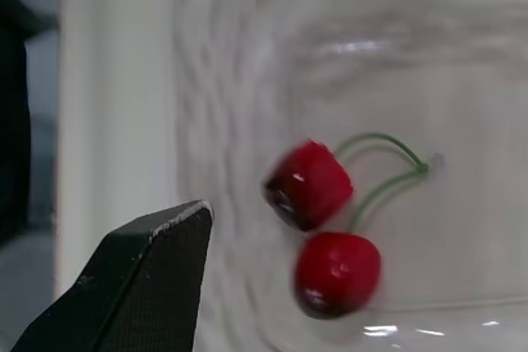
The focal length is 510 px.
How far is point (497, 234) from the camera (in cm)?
18.1
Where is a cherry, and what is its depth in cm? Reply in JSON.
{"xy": [339, 264], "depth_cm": 15.9}
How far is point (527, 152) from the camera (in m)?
0.183
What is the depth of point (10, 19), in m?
0.248
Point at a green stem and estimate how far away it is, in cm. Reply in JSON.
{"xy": [356, 140], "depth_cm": 18.5}
